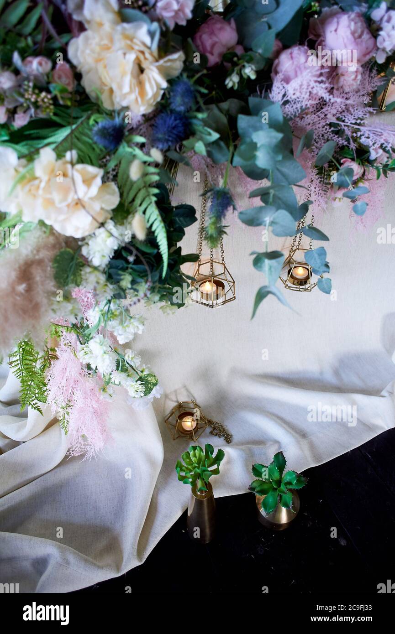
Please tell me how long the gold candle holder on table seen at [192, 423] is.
13.2cm
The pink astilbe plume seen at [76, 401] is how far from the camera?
109.4cm
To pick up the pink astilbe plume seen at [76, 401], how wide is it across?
9.0cm
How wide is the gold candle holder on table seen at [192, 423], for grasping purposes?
7.1cm
